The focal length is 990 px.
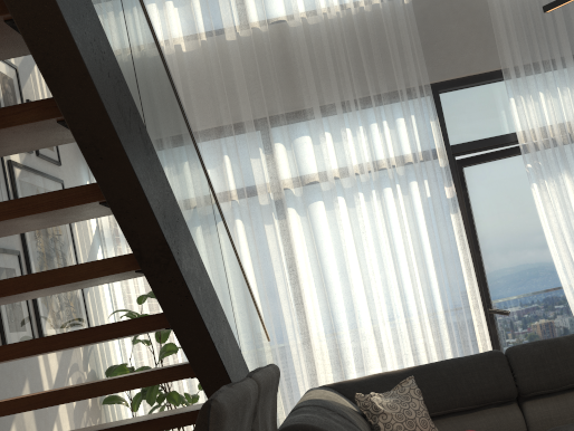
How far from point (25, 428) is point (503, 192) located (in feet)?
11.9

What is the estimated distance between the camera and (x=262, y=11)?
664cm

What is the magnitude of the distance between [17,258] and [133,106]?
265cm

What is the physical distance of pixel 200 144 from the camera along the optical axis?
6678 millimetres

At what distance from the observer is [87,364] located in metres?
5.89

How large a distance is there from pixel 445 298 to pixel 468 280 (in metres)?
0.19

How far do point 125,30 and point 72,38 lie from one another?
840mm

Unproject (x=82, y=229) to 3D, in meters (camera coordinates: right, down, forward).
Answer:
(-1.28, 0.09, 6.38)

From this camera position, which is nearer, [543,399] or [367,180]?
[543,399]

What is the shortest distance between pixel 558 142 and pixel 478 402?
2.34m

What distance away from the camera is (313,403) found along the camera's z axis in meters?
4.08

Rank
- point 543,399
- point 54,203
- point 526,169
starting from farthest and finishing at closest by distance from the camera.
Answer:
point 526,169 > point 543,399 > point 54,203

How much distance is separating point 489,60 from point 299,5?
4.38ft

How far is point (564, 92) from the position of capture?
20.9ft

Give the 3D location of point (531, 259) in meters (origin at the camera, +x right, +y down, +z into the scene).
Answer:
(1.69, 0.30, 6.74)

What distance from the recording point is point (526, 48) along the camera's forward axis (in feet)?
21.1

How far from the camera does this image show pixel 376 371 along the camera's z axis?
6455 millimetres

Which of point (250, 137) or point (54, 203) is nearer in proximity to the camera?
point (54, 203)

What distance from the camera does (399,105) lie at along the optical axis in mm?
6608

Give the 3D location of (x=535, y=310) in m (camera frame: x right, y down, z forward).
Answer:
(1.72, 0.66, 6.72)

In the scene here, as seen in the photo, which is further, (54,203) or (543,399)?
(543,399)

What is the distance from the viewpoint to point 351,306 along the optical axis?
640 cm

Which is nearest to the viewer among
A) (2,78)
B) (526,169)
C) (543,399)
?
(543,399)
